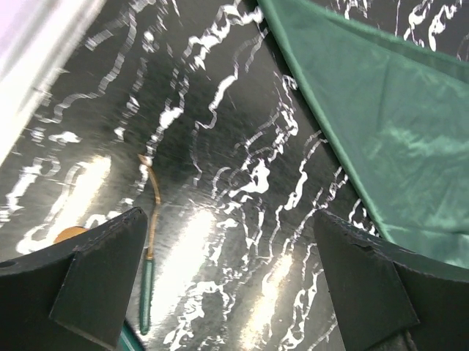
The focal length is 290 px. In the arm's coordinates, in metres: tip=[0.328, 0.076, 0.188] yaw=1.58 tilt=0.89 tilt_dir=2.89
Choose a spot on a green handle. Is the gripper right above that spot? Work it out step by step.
Green handle: pixel (149, 262)
Where the gripper would land: (184, 192)
Error right in the image ≈ -0.037 m
Error up in the image ≈ -0.074 m
Image right, in the arm's axes = (cos(yaw), sin(yaw)) = (cos(1.58), sin(1.58)) = (-0.009, 1.000)
Image up, in the arm's axes = (-sin(yaw), cos(yaw)) = (-1.000, -0.009)
Move = error right × image right + error up × image up = -0.037 × (-0.009, 1.000) + (-0.074) × (-1.000, -0.009) = (0.074, -0.036) m
New position = tip + move = (0.328, 0.076) + (0.074, -0.036) = (0.402, 0.040) m
Length of the move = √(0.074² + (-0.036)²) = 0.082 m
Lined up (within 0.02 m)? 0.082 ≥ 0.02, so no
